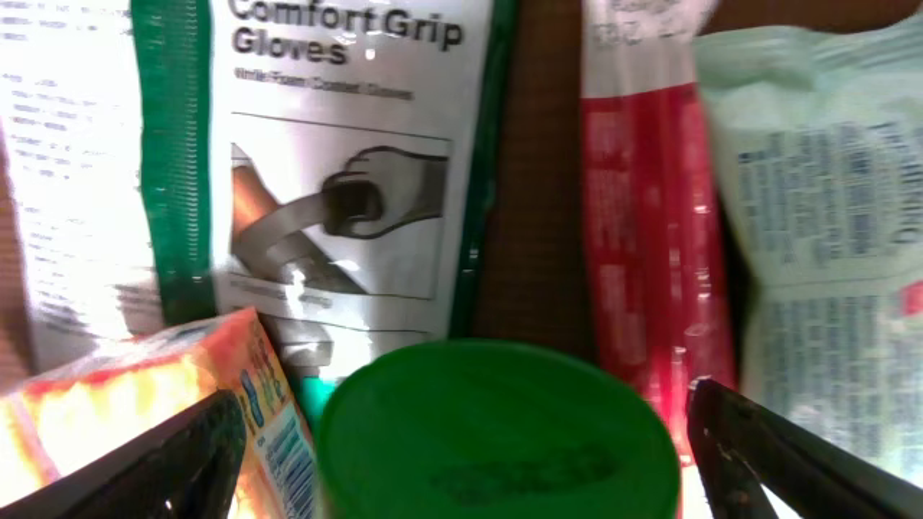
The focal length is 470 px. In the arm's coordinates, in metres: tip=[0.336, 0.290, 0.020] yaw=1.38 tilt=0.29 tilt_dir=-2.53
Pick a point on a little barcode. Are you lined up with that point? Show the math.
Little barcode: pixel (290, 460)
Going straight down, the gripper lands at: (456, 429)
Error right in the image ~ -0.041 m
Error up in the image ~ -0.017 m
Image right, in the arm's axes = (cos(yaw), sin(yaw)) = (cos(1.38), sin(1.38)) = (0.190, 0.982)
Image up, in the arm's axes = (-sin(yaw), cos(yaw)) = (-0.982, 0.190)
Move = error right * image right + error up * image up = -0.041 * (0.190, 0.982) + (-0.017) * (-0.982, 0.190) = (0.009, -0.043) m
Goal = tip + move = (0.336, 0.290) + (0.009, -0.043) = (0.345, 0.247) m
Length of the move = sqrt(0.009**2 + (-0.043)**2) = 0.044 m
Lined up (within 0.02 m)? 0.044 >= 0.02, so no
